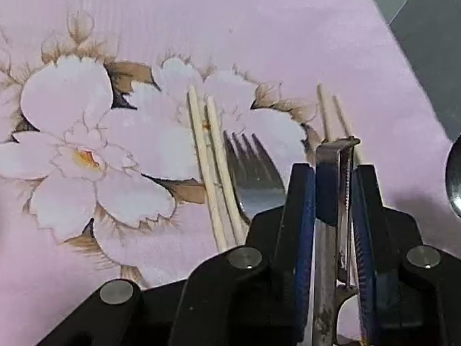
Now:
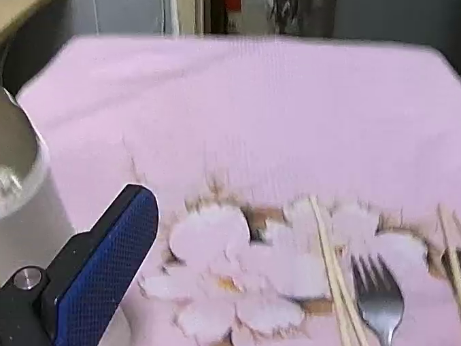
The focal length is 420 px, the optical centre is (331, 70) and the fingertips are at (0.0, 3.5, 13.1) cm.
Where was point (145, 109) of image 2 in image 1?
out of view
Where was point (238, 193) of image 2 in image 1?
[103, 44]
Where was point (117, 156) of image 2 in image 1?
out of view
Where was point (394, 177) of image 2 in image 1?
[275, 47]
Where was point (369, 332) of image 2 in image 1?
[246, 226]
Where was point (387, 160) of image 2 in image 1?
[268, 25]
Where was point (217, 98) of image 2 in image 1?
out of view
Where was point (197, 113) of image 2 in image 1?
out of view
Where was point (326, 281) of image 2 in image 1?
[196, 159]
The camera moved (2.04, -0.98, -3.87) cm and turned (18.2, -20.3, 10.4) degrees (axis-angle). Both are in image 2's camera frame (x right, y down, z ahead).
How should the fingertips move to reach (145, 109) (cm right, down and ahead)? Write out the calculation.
Match in image 1: out of view, so can't triangulate
Estimated depth ≈ 34.1 cm
Right of the camera ≈ -16.3 cm
Down from the camera ≈ 3.4 cm
Offset = (right, down, depth) - fingertips = (-16.3, 3.4, 34.1) - (0.0, 3.5, 13.1) = (-16.3, -0.1, 21.0) cm
Between the fingers? no
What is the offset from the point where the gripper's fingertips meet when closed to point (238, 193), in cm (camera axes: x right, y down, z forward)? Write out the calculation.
Match in image 1: (103, 44)
Lens distortion: too large to triangulate
Estimated depth ≈ 28.0 cm
Right of the camera ≈ -6.5 cm
Down from the camera ≈ 8.6 cm
Offset = (right, down, depth) - fingertips = (-6.5, 8.6, 28.0) - (0.0, 3.5, 13.1) = (-6.5, 5.1, 14.9) cm
Between the fingers? no
